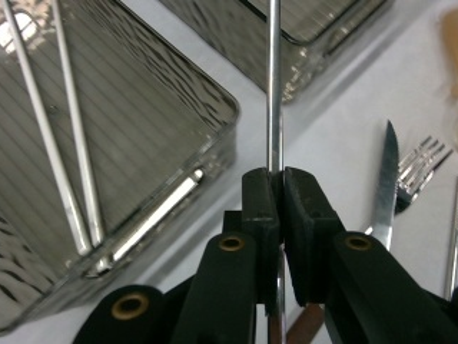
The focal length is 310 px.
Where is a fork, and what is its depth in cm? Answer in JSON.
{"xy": [421, 161], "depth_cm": 23.7}
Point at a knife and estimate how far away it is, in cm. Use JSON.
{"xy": [384, 208], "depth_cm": 22.0}
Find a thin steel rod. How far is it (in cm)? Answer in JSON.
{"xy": [66, 191], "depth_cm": 21.9}
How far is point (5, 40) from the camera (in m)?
0.254
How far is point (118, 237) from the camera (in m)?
0.149
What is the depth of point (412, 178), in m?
0.233
